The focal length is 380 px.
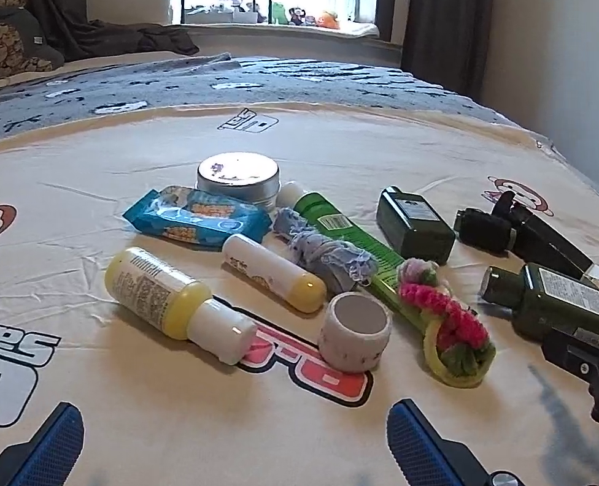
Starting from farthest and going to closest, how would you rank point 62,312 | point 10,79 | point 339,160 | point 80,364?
1. point 10,79
2. point 339,160
3. point 62,312
4. point 80,364

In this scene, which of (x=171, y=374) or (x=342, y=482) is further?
(x=171, y=374)

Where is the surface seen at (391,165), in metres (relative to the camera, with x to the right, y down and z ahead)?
(0.105, -0.088, 0.412)

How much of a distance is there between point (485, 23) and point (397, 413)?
198.2cm

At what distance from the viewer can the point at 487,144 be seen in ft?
1.89

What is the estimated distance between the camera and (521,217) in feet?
0.93

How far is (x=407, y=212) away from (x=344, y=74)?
902mm

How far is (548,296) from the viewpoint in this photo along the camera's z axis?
0.20 metres

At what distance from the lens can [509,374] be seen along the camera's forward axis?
0.596ft

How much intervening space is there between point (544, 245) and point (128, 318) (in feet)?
1.01

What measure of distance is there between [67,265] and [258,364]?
149 millimetres

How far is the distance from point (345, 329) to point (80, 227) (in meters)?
0.22

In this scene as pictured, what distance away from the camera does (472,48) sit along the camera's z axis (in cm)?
150.6

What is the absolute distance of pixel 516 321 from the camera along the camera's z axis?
0.697 ft

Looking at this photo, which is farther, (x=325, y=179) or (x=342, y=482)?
(x=325, y=179)

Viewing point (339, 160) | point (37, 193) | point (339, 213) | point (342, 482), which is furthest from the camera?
point (339, 160)

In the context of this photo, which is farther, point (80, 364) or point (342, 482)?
point (80, 364)

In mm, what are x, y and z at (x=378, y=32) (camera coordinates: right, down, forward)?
(400, -993, 1561)

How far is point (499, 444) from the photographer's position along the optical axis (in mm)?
144

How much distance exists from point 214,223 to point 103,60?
1.35m

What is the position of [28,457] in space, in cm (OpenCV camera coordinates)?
(-6.3, 4.9, 6.1)

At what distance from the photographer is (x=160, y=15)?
1.38m

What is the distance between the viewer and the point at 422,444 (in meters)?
0.09
